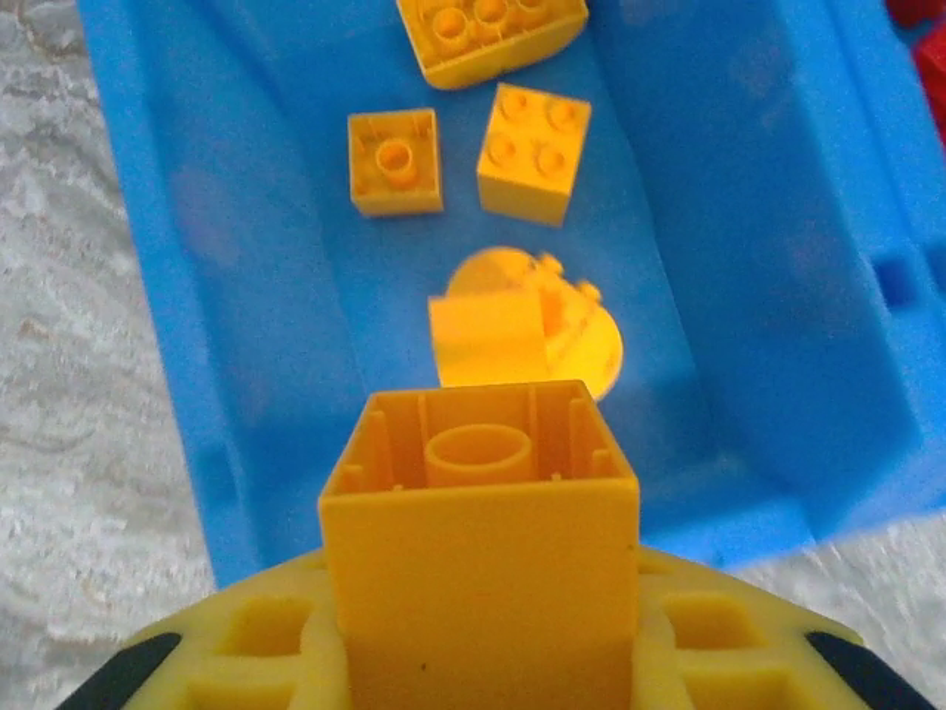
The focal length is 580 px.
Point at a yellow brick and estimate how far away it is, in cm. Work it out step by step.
Position in the image: (526, 170)
Edges: (516, 216), (545, 94)
Span in the image = √((545 − 516)² + (216 − 94)²) = 125 px
Physical span ≈ 4.4 cm
Depth = focal length × physical span ÷ span in the image = 580 × 4.4 ÷ 125 = 20.4 cm
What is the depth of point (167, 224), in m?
0.122
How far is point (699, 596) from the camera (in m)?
0.068
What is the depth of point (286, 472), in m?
0.142
